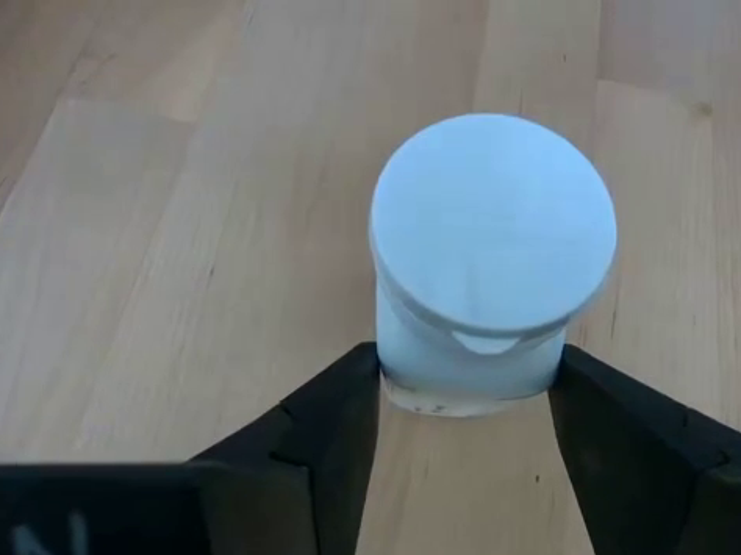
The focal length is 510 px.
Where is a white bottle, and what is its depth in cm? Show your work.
Location: (494, 227)
Edge pixels: (375, 264), (610, 264)
Apparent span = 610 - 375 = 235 px
Real span ≈ 3.6 cm
Depth = focal length × real span / apparent span = 510 × 3.6 / 235 = 7.8 cm
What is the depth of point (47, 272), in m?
0.152
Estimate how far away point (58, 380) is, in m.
0.143
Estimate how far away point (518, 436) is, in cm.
15.1
